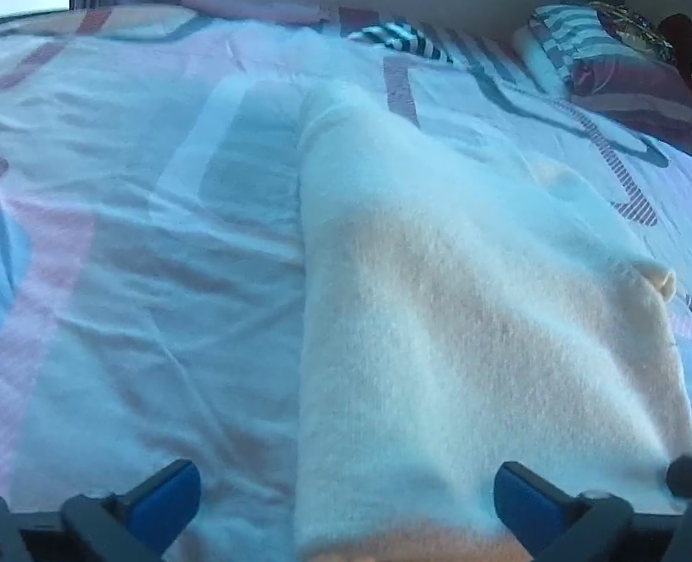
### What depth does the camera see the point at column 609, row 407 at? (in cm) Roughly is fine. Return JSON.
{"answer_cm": 19}

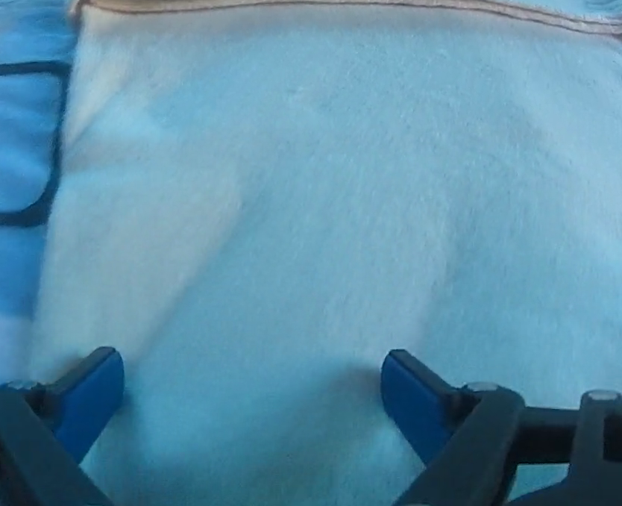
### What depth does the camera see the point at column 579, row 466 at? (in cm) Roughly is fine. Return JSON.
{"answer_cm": 7}

